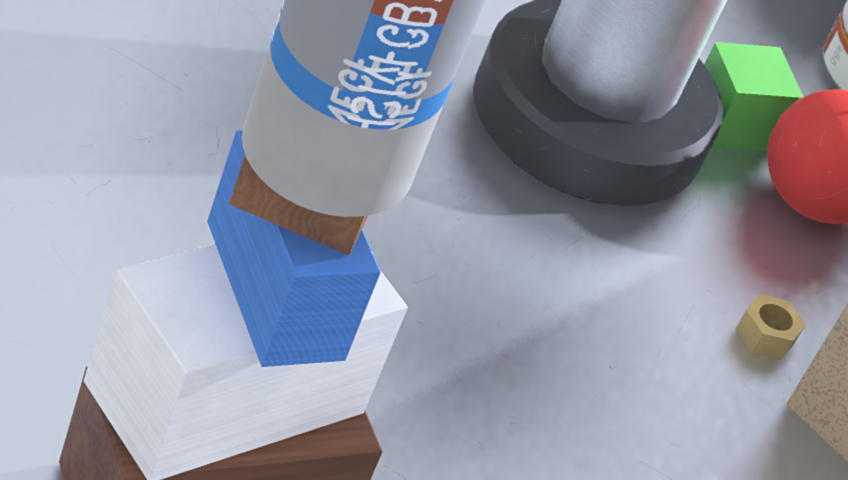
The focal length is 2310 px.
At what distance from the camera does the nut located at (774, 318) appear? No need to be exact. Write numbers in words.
One hundred seven centimetres.
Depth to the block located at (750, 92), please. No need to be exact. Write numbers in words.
One hundred fourteen centimetres.
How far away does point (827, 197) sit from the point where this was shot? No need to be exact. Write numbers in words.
One hundred eleven centimetres.
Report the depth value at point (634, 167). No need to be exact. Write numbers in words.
One hundred eight centimetres.
